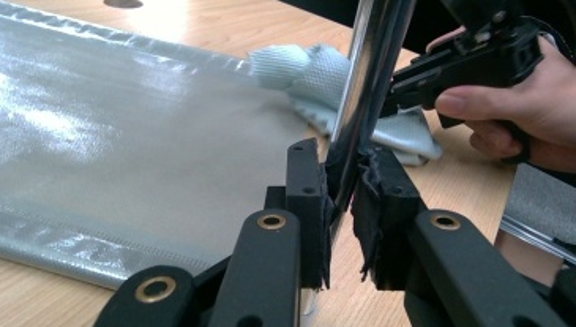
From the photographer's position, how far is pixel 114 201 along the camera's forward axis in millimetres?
201

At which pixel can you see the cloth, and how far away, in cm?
(316, 73), 27.4 cm

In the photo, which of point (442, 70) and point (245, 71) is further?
point (245, 71)

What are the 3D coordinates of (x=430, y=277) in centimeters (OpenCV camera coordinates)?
(2.7, 2.2, 6.4)

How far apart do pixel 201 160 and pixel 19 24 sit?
11.46 inches

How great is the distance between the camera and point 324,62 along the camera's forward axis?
10.71 inches

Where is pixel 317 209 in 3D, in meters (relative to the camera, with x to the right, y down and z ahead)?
(0.007, 0.011, 0.081)

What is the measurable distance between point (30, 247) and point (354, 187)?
0.539 ft

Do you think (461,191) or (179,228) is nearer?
(179,228)

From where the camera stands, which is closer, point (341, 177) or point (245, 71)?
point (341, 177)

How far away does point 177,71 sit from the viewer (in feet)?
1.113

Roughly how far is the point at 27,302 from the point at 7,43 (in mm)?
290

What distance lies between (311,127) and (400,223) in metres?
0.224

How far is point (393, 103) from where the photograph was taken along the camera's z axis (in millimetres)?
263

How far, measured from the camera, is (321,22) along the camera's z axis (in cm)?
55.6

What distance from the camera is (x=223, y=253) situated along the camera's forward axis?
0.184 metres

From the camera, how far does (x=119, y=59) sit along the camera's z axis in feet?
1.119

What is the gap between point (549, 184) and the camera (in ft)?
4.858

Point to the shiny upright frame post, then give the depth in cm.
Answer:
[374,52], 8.0 cm
